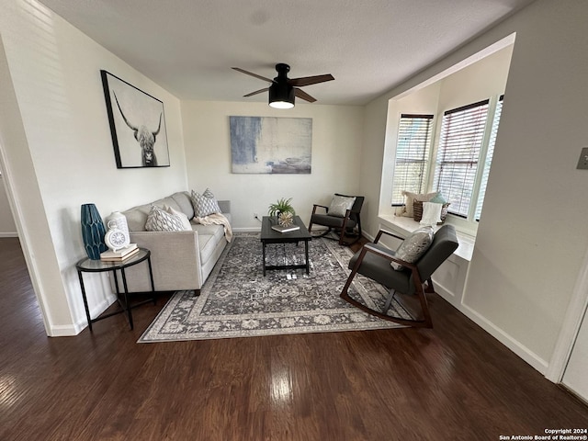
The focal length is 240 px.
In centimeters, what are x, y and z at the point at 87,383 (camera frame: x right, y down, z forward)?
(-130, 103, 149)

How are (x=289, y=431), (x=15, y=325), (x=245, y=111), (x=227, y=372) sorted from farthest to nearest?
(x=245, y=111)
(x=15, y=325)
(x=227, y=372)
(x=289, y=431)

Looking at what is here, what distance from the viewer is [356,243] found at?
4109 mm

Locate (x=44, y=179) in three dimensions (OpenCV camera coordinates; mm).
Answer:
(-1747, -286, 1657)

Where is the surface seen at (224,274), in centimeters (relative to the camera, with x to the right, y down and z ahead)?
(-85, 66, 291)

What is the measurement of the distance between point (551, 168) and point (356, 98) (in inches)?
121

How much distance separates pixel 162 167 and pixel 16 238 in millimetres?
3084

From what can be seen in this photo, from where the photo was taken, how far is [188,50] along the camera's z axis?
2.31 meters

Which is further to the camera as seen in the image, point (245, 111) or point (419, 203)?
point (245, 111)

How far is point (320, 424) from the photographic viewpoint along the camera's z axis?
1.27 meters

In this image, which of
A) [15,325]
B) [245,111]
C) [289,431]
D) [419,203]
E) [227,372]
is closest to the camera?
[289,431]

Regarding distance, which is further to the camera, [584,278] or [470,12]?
[470,12]

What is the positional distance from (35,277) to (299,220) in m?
2.73

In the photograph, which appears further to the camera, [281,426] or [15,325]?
[15,325]

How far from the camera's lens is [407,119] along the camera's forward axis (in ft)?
12.3

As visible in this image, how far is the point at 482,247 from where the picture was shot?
6.63 ft

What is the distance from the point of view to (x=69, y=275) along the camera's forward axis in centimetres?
185

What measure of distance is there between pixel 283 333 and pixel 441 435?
112 cm

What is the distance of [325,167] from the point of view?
4660mm

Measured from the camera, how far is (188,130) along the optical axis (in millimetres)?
4285

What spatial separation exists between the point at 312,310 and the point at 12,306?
112 inches

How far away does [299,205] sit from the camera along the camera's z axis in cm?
477

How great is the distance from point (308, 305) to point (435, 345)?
1.07 metres
